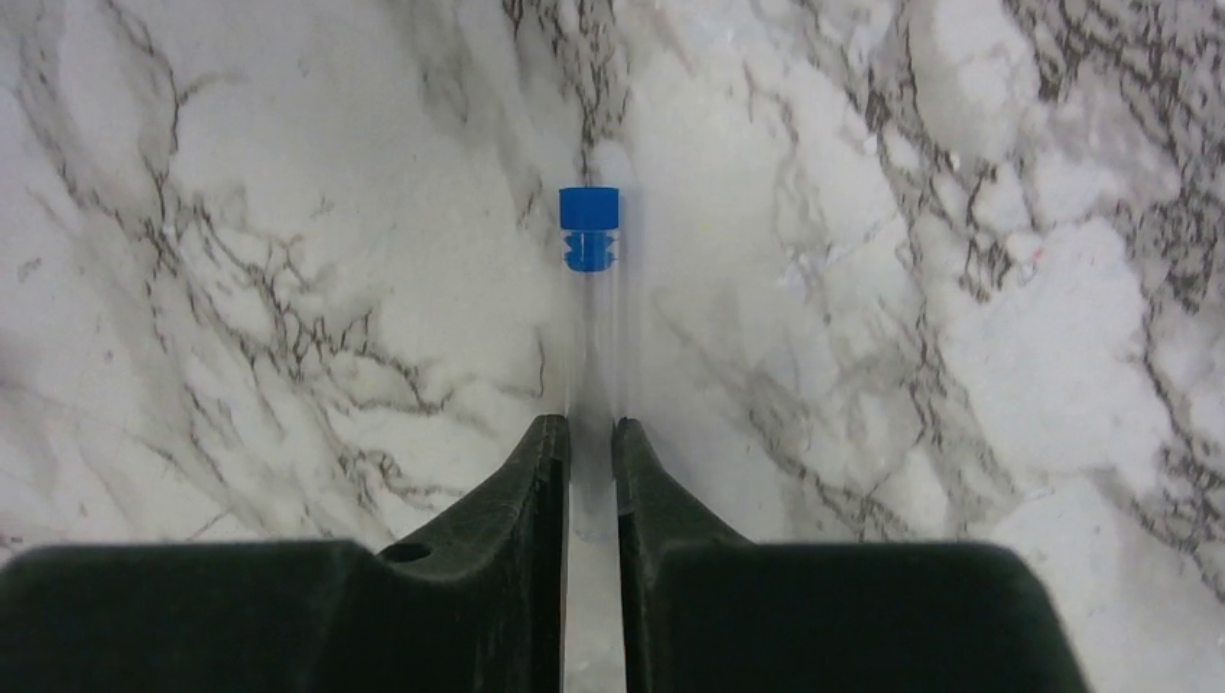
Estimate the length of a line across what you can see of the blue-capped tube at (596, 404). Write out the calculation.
Actual span: about 8.8 cm
Endpoints: (589, 186), (601, 540)
Apparent span = sqrt((601 - 589)^2 + (540 - 186)^2) = 354 px
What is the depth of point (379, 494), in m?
0.168
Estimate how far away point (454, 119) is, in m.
0.141
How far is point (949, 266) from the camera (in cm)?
13.6
